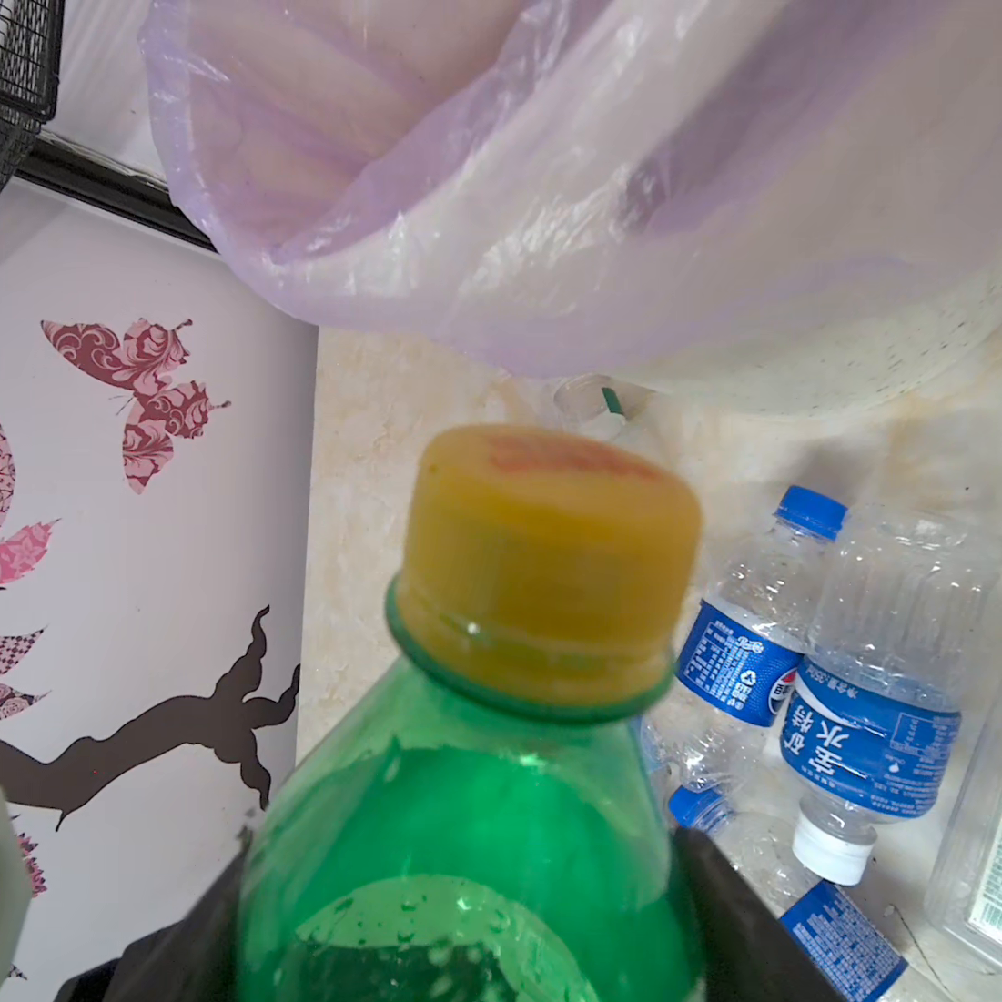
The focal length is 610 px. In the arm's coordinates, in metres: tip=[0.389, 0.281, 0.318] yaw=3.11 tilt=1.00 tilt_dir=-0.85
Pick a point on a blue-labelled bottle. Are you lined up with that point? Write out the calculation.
Blue-labelled bottle: at (755, 662)
Spot straight below the gripper: (465, 868)
Error right in the picture ≈ -0.052 m (measured in the arm's xy plane; from this camera angle, the point appears right of the landing spot)
Error up in the picture ≈ 0.023 m
Picture right, in the arm's axes = (cos(yaw), sin(yaw)) = (cos(3.11), sin(3.11)) = (-1.000, 0.032)
Picture up, in the arm's axes = (-sin(yaw), cos(yaw)) = (-0.032, -1.000)
Move = error right * picture right + error up * picture up = -0.052 * (-1.000, 0.032) + 0.023 * (-0.032, -1.000) = (0.051, -0.025) m
Target = tip + move = (0.389, 0.281) + (0.051, -0.025) = (0.440, 0.256) m
Distance to move = sqrt(0.051^2 + (-0.025)^2) = 0.057 m
Lined up (within 0.02 m)? 0.057 >= 0.02, so no
